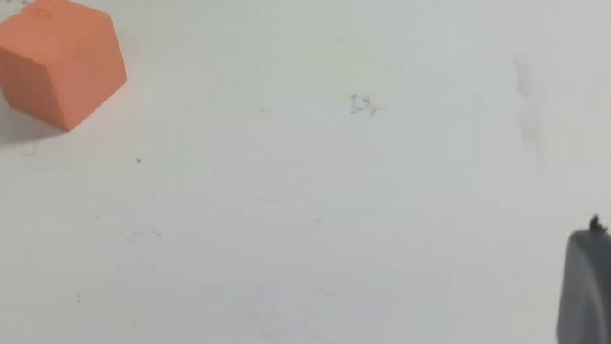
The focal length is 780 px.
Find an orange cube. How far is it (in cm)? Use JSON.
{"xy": [51, 47], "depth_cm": 29.6}
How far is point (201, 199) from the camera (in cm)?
28.3
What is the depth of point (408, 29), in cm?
34.7
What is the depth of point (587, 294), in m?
0.09
